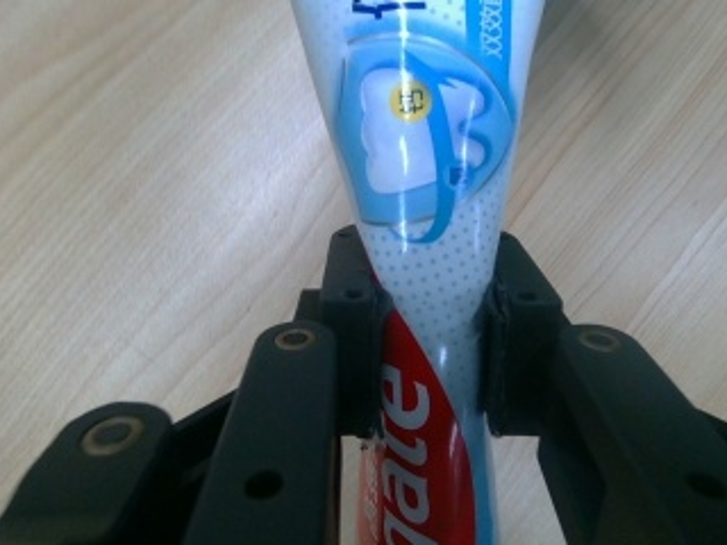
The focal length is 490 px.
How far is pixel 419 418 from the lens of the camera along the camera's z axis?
0.081 meters

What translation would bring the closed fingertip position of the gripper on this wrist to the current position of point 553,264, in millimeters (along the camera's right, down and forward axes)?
(64, -5, 91)

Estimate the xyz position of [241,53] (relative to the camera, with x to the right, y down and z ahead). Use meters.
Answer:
(-0.048, -0.087, 0.197)

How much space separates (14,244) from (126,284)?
45 mm

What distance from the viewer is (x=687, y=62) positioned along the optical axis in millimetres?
201

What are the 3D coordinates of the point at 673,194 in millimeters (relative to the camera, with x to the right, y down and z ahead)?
(132, -33, 203)

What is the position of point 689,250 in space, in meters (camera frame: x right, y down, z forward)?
(0.140, -0.009, 0.204)

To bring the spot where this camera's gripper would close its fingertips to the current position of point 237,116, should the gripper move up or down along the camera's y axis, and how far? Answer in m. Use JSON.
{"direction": "up", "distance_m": 0.064}

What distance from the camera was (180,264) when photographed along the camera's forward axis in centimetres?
19.9

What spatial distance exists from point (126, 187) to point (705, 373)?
254 mm

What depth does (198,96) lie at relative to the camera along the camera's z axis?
0.197 meters

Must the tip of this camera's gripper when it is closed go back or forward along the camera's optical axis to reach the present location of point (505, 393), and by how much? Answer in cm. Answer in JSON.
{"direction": "back", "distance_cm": 3.2}

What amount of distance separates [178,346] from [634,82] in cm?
21.7

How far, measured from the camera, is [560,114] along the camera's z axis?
0.201 metres

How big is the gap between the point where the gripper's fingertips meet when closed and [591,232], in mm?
123

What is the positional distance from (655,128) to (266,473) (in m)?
0.217

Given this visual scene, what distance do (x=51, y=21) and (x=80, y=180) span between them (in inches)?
2.43

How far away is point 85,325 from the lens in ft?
0.651

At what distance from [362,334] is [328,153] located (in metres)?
0.136

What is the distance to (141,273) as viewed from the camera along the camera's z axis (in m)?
0.198

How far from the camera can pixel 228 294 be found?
7.86 inches

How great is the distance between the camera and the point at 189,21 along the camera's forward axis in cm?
19.6
